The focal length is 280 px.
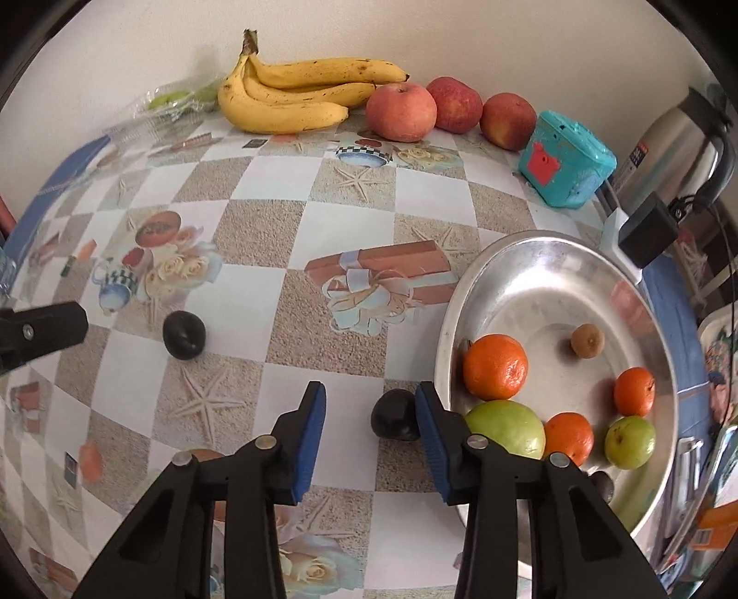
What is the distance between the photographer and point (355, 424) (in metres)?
0.138

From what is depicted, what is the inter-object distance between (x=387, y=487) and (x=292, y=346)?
0.300ft

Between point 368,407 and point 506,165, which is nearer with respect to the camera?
point 368,407

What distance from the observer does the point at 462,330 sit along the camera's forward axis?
14.1 centimetres

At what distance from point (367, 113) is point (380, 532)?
1.098 ft

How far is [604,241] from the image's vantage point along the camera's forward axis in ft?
0.711

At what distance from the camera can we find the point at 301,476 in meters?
0.070

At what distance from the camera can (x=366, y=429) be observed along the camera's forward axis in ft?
0.450

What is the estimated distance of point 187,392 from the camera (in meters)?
0.135

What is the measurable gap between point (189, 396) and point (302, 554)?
0.107 m

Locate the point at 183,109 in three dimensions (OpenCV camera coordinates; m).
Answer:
(-0.224, -0.253, 0.218)

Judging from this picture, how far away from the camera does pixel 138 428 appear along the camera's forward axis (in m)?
0.120

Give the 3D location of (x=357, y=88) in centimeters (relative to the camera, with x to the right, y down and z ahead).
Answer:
(-1.1, -25.3, 23.8)

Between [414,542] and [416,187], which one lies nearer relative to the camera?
[414,542]

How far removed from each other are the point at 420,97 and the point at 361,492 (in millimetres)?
311

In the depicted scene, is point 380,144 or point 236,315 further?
point 380,144

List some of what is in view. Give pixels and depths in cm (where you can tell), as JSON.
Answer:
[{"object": "small brown fruit", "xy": [587, 340], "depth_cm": 14.8}, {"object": "dark plum", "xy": [395, 415], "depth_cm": 12.0}, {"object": "silver metal bowl", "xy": [531, 258], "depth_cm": 17.0}, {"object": "black adapter", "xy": [646, 235]}, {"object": "metal kettle", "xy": [678, 143]}, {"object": "teal box", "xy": [568, 159], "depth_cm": 18.2}]

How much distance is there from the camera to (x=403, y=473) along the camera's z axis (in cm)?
12.8
